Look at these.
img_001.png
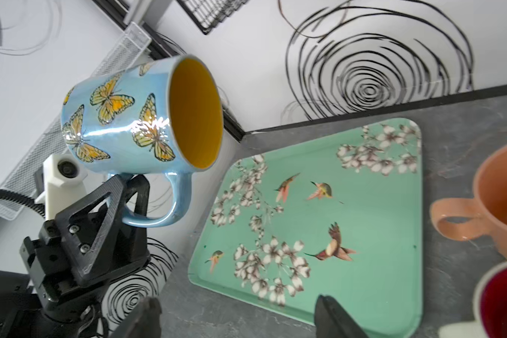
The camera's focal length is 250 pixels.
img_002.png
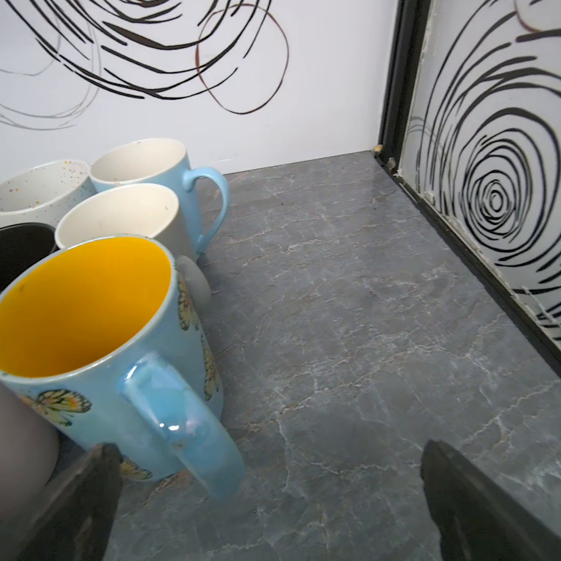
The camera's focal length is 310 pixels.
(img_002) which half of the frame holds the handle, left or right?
Left.

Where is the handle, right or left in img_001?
Right.

